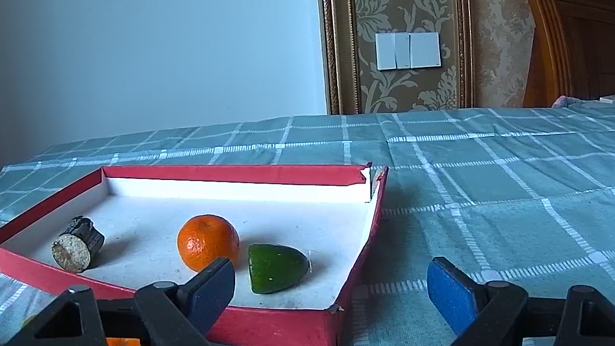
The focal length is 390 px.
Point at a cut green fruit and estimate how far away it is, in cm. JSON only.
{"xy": [276, 266], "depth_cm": 23.2}
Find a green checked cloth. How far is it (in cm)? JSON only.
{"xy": [524, 196], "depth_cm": 34.3}
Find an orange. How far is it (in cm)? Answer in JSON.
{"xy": [207, 238], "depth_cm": 24.9}
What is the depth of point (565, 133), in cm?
52.7
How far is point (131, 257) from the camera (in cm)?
28.1
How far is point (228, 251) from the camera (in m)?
0.25
